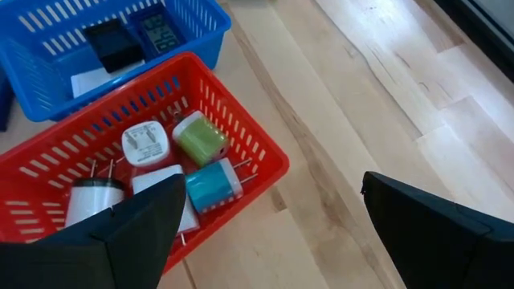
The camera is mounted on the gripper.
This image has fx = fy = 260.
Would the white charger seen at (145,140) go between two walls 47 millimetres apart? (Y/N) Y
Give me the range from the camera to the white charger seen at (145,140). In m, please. 0.182
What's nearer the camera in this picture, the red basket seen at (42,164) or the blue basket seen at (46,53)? red basket
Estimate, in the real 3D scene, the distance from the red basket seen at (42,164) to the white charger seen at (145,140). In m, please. 0.066
